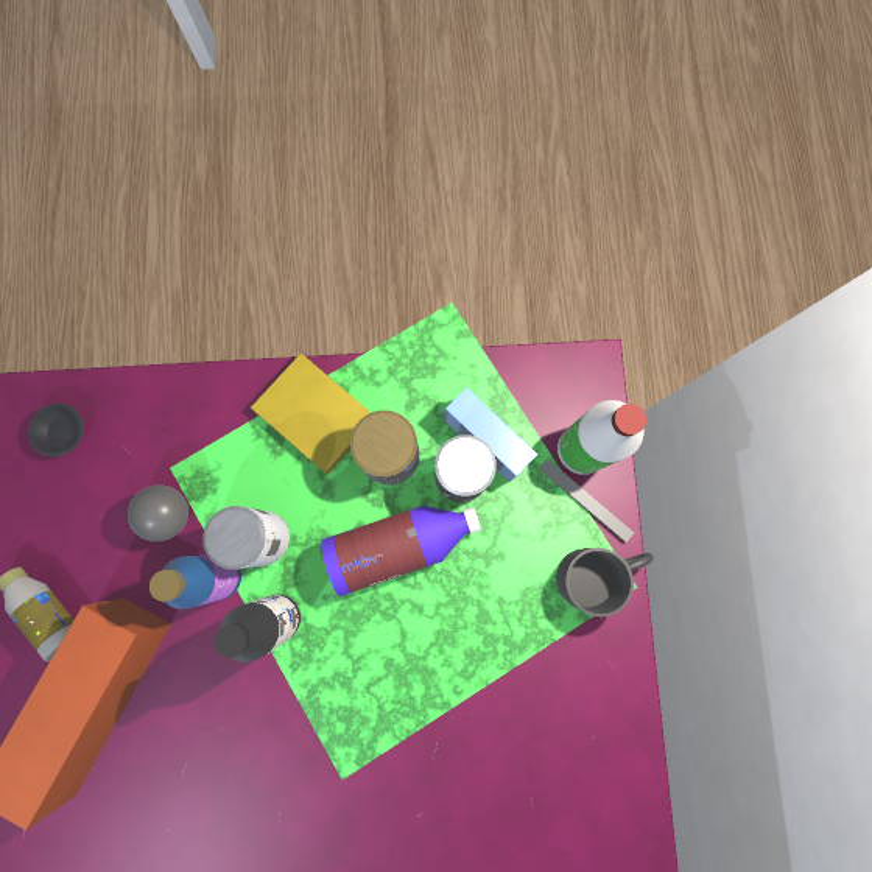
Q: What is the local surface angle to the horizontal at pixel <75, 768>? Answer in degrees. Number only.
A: 90
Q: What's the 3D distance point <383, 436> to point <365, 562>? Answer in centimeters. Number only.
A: 14
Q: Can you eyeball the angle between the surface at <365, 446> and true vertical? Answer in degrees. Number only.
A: 90
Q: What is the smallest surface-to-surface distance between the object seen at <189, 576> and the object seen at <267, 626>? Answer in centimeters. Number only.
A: 3
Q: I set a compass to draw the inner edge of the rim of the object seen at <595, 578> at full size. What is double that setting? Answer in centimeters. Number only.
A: 7
